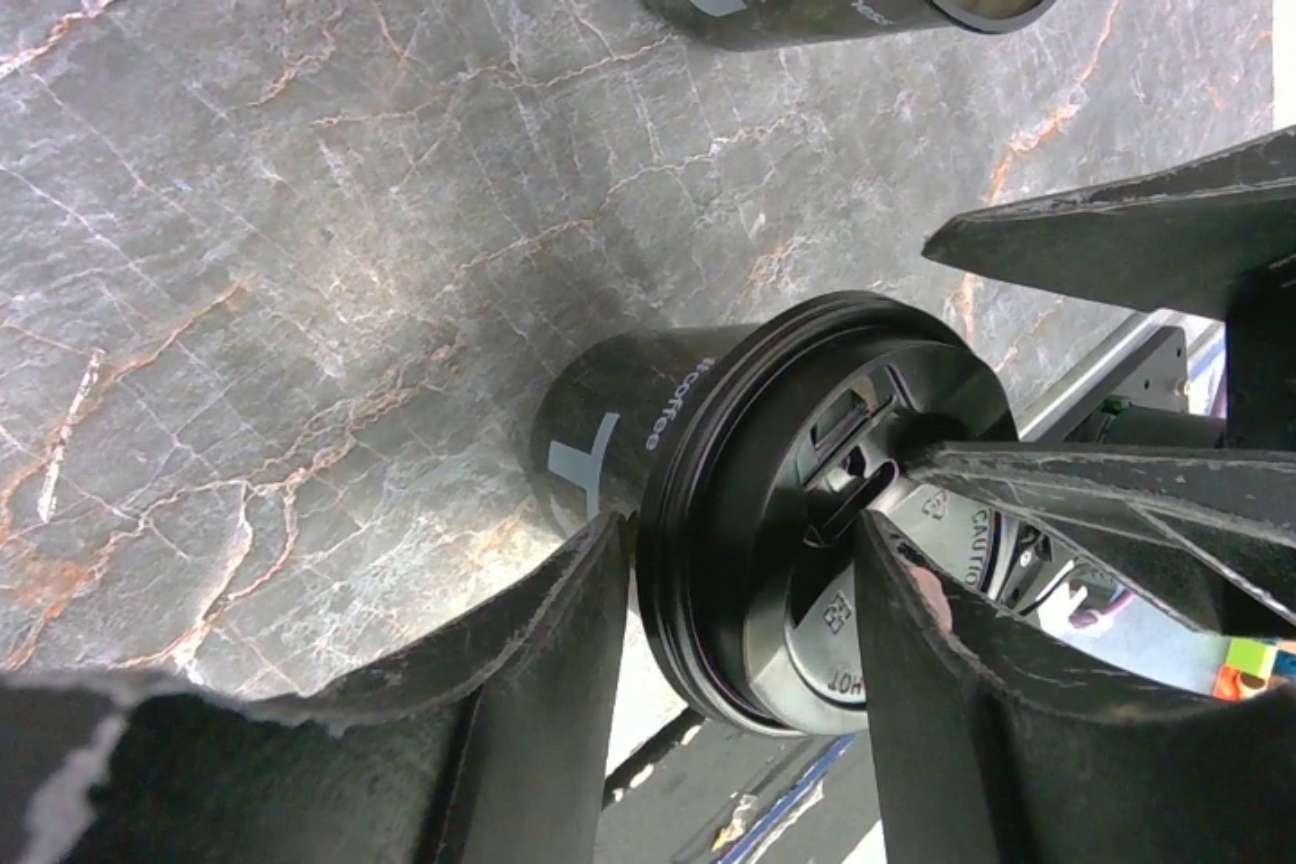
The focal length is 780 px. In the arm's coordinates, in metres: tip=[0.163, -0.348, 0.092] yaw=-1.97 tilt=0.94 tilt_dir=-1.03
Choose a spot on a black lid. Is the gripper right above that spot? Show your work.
Black lid: at (765, 432)
Going straight down, the gripper lands at: (738, 531)
Error right in the image ~ -0.007 m (measured parallel to the ground, though from here the point appears right of the landing spot)
Error up in the image ~ 0.022 m
Image right, in the arm's axes = (cos(yaw), sin(yaw)) = (cos(-1.97), sin(-1.97)) = (-0.389, -0.921)
Image up, in the arm's axes = (-sin(yaw), cos(yaw)) = (0.921, -0.389)
Move = error right * image right + error up * image up = -0.007 * (-0.389, -0.921) + 0.022 * (0.921, -0.389) = (0.023, -0.002) m
Target = tip + move = (0.163, -0.348) + (0.023, -0.002) = (0.186, -0.350) m
Length of the move = sqrt(0.023**2 + (-0.002)**2) = 0.023 m
Lined up (within 0.02 m)? 0.023 >= 0.02, so no
